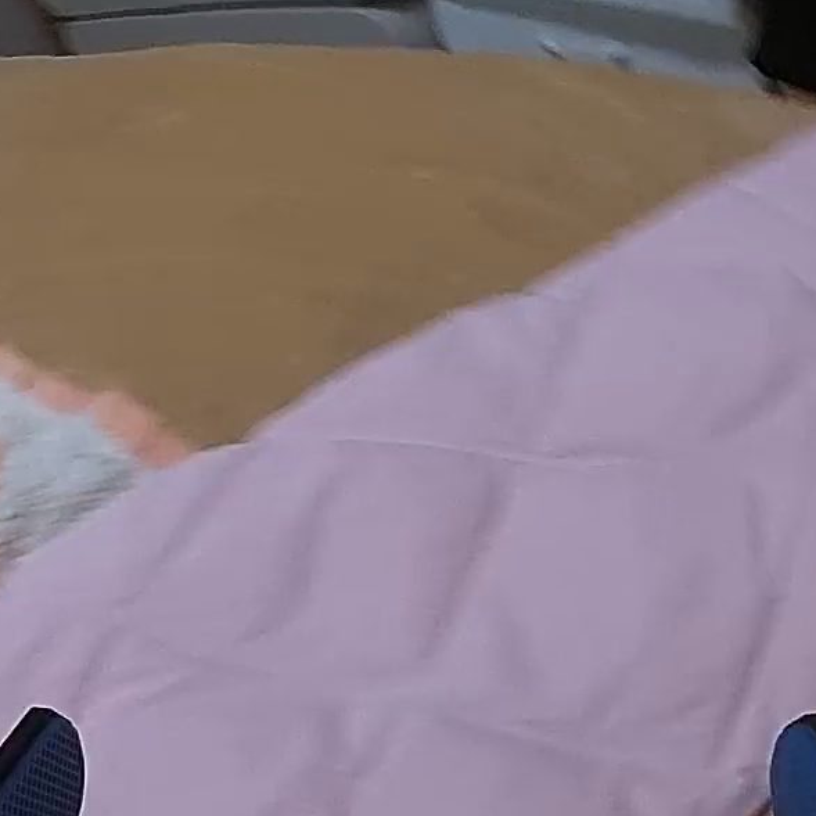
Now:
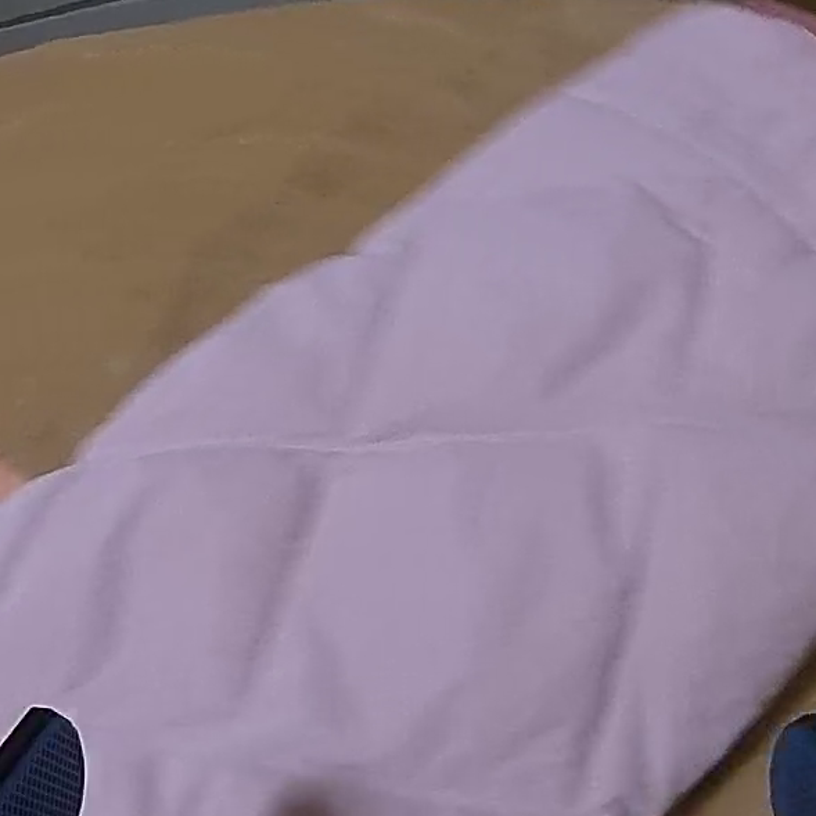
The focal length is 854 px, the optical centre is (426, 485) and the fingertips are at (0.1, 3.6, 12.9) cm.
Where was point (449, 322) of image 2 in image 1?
[629, 366]
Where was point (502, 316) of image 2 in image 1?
[676, 368]
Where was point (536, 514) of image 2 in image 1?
[702, 533]
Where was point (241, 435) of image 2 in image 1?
[434, 436]
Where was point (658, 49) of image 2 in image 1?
[810, 158]
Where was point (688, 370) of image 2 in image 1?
out of view
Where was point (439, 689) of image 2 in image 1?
[612, 665]
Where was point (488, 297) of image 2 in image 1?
[664, 350]
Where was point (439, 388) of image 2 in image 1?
[619, 420]
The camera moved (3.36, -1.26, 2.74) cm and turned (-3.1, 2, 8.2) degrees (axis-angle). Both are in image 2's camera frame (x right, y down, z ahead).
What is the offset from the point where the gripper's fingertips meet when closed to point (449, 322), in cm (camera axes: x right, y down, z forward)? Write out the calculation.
Same point in image 1: (629, 366)
Lens distortion: small
Corrected for the turn = (629, 366) rotated by (3.1, -2, -8.2) degrees = (577, 294)
Parallax in x = 577 - 449 = 128 px
Pixels from centre = 577 - 426 = 151 px
Depth = (focal length * move right - pixels from centre * move ahead) / parallax = (854 * 3.36 - 151 * 2.74) / 128 = (2869.44 - 413.74) / 128 = 2455.7 / 128 = 19.2 cm
Right of the camera = (x - centre x) * depth / focal length = (449 - 426) * 19.2 / 854 = 0.5 cm
Down from the camera = (y - centre y) * depth / focal length = (322 - 485) * 19.2 / 854 = -3.7 cm
Offset = (right, down, depth) - fingertips = (0.5, -3.7, 19.2) - (0.1, 3.6, 12.9) = (0.4, -7.3, 6.3) cm
If I closed now, would that point be between the fingertips? no
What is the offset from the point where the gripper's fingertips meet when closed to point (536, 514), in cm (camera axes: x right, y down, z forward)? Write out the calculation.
Same point in image 1: (702, 533)
Lens distortion: too large to triangulate
Estimated depth ~ 15.4 cm
Right of the camera = (x - centre x) * depth / focal length = (536 - 426) * 15.4 / 854 = 2.0 cm
Down from the camera = (y - centre y) * depth / focal length = (514 - 485) * 15.4 / 854 = 0.5 cm
Offset = (right, down, depth) - fingertips = (2.0, 0.5, 15.4) - (0.1, 3.6, 12.9) = (1.9, -3.1, 2.5) cm
If I closed now, would that point be between the fingertips? no
